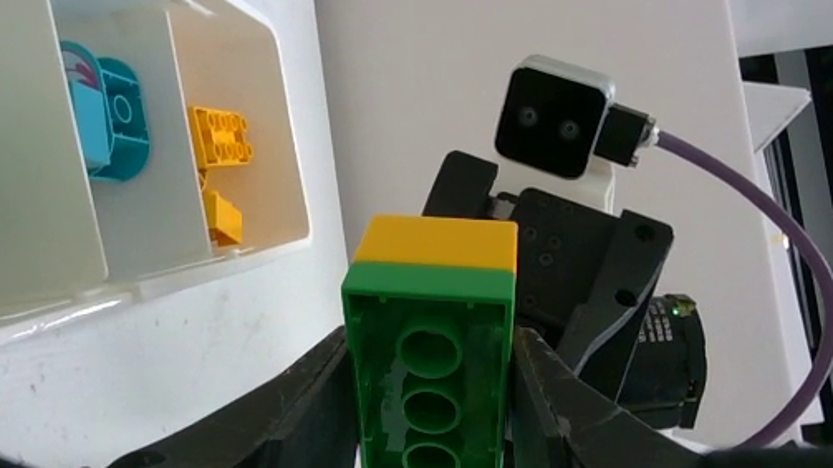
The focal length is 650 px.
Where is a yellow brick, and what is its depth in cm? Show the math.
Location: (394, 238)
Edge pixels: (363, 236), (515, 247)
Apparent size = √((515 − 363)² + (247 − 236)²) = 152 px
True size ≈ 3.1 cm
Depth = focal length × true size / apparent size = 650 × 3.1 / 152 = 13.3 cm
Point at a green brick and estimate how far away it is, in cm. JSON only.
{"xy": [428, 326], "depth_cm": 12.2}
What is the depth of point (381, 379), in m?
0.136
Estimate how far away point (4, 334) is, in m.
0.166
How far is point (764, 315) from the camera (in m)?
0.832
